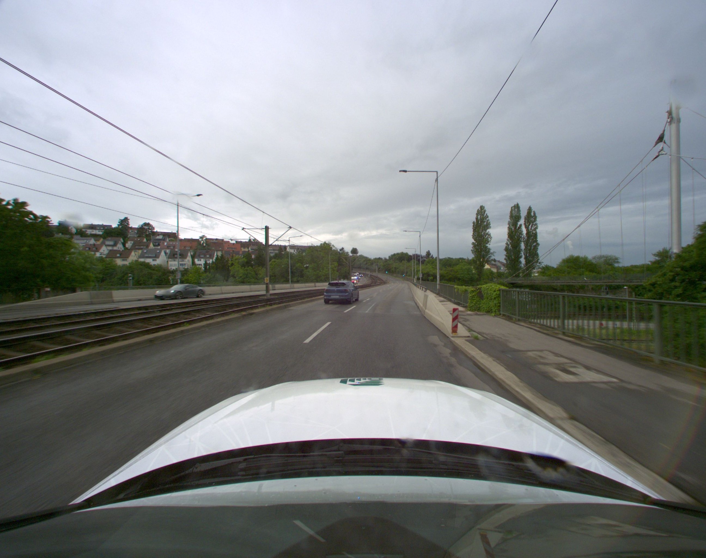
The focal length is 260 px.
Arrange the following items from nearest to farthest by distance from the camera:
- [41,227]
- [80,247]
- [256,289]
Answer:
[41,227], [80,247], [256,289]

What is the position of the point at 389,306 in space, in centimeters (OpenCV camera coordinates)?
(173, 159, 1473)

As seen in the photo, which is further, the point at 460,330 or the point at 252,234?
the point at 252,234

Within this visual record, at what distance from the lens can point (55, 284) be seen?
20217 mm

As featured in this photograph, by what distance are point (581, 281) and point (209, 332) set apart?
85.7 metres

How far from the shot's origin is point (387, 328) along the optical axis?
810 centimetres

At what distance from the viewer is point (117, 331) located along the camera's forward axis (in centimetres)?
796

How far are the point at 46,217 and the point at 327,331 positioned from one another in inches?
981

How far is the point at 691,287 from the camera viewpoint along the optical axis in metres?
13.4

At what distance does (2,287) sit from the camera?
17.1 meters

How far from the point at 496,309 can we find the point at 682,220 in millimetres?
66259

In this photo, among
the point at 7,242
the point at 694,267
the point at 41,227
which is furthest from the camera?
the point at 7,242

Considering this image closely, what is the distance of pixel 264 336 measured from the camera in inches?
274

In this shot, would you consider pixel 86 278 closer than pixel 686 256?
No

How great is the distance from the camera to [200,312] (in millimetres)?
11913

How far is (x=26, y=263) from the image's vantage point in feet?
68.9

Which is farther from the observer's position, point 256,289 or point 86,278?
point 256,289

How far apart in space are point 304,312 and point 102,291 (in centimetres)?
1838

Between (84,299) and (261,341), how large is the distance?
20.8 metres

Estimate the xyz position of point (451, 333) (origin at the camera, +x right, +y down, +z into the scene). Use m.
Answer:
(2.39, 1.42, 6.74)

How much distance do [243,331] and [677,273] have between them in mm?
21521

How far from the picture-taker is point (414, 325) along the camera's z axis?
342 inches

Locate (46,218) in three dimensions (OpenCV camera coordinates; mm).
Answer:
(-22256, -4171, 18852)
